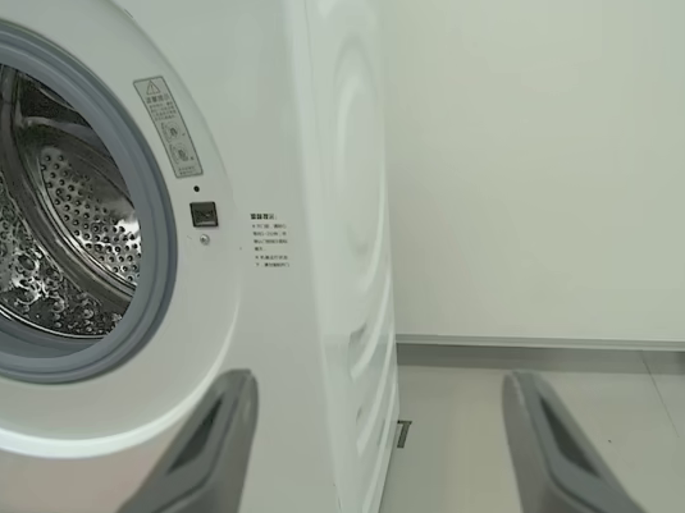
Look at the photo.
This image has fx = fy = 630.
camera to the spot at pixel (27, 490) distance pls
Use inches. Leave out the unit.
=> 24.8
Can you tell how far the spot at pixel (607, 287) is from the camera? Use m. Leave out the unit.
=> 1.068
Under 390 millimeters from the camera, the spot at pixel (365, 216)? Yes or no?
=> no
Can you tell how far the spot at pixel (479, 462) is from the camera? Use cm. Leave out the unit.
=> 89.5
